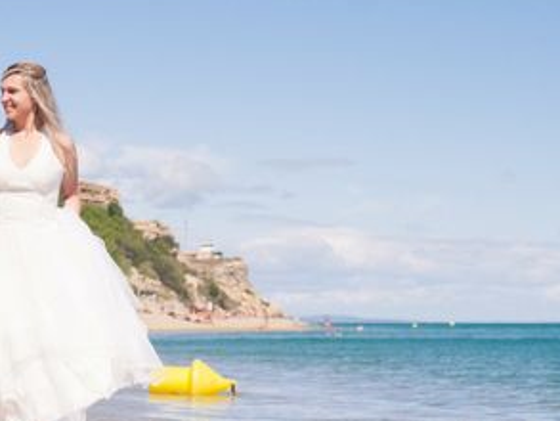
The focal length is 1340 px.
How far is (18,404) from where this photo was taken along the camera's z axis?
883 cm

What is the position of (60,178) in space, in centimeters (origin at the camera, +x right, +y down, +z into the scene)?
(-143, -20, 871)

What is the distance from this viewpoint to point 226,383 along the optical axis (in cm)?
2173

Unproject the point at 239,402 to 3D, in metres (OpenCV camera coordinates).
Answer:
(-0.60, 2.89, 20.18)

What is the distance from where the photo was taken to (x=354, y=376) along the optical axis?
111 ft

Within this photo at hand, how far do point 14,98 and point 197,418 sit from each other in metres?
8.35

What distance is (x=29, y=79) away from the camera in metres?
8.75

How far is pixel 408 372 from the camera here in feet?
124

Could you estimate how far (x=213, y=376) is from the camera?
21.4 meters

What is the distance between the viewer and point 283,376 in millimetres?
32911

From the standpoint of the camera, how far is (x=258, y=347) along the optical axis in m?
71.1

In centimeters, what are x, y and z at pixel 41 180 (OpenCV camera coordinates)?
(-154, -19, 862)

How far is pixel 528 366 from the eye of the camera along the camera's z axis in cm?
4586
